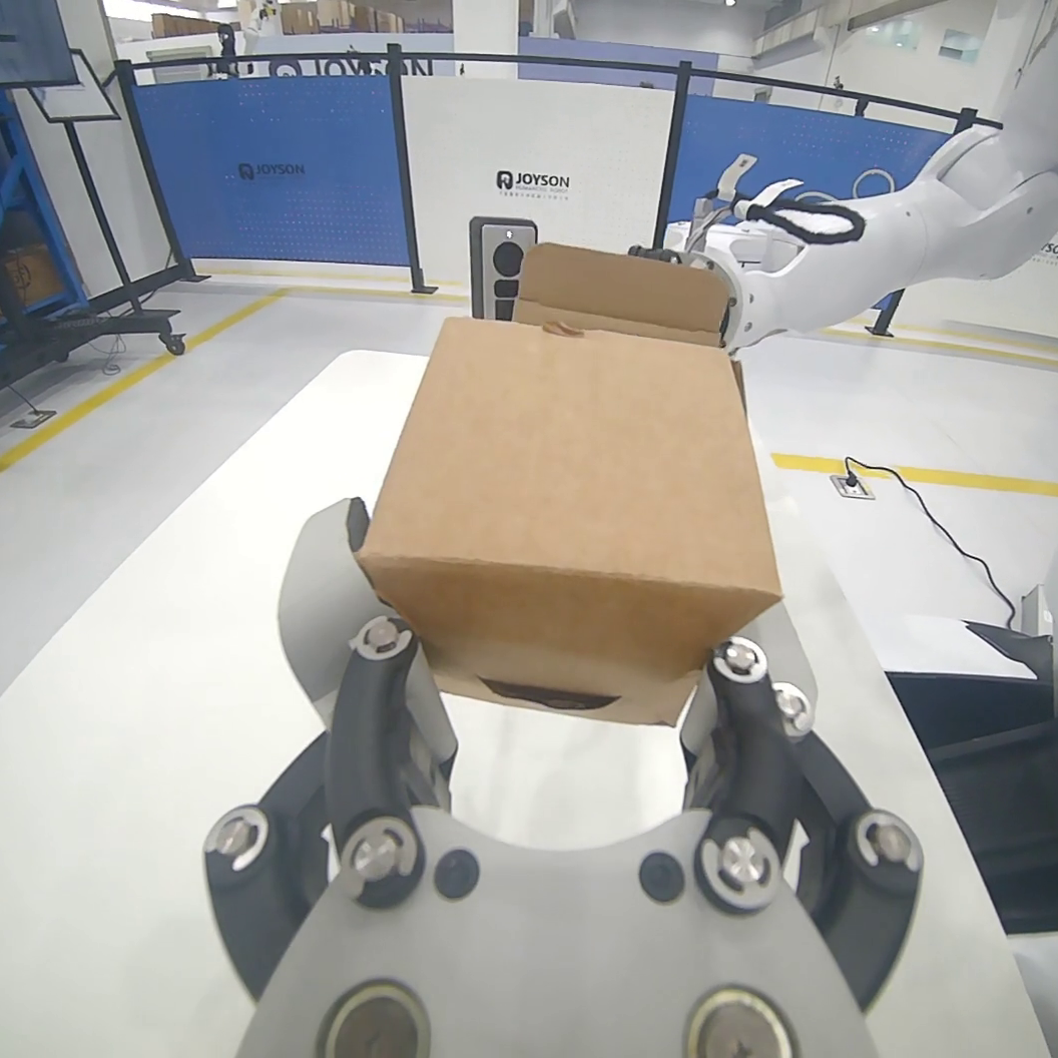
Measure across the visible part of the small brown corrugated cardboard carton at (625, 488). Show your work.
Real span ≈ 7.4 cm
Endpoints: (396, 451), (765, 512)
Apparent span = √((765 − 396)² + (512 − 451)²) = 374 px
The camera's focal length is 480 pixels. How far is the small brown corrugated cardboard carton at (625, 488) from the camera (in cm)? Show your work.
Depth = focal length × real span / apparent span = 480 × 7.4 / 374 = 9.5 cm
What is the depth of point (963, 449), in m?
1.886
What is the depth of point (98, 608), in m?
0.326
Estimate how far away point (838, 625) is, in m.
0.392
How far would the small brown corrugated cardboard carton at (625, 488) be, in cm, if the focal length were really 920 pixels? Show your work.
Depth = focal length × real span / apparent span = 920 × 7.4 / 374 = 18.2 cm
